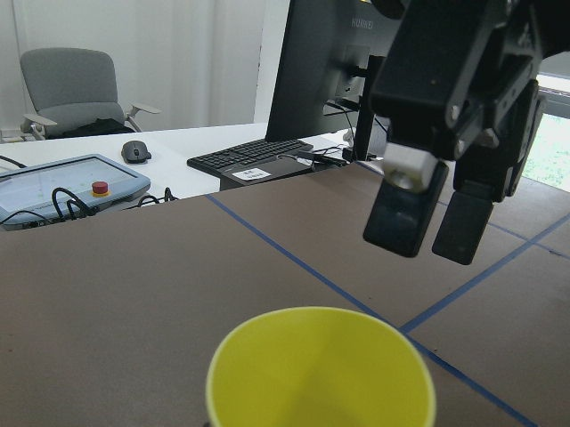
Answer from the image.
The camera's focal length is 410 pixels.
Question: Say the depth of the surface at x=224, y=373.
Answer: About 13.9 cm

Question: Using depth, how far is the surface at x=126, y=197 from the surface at x=224, y=373?
Answer: About 73.8 cm

Question: hey which is further back, the surface at x=517, y=241 or the surface at x=87, y=371
Answer: The surface at x=517, y=241

Question: What distance is the surface at x=126, y=197 from the camera at?
Answer: About 81.2 cm

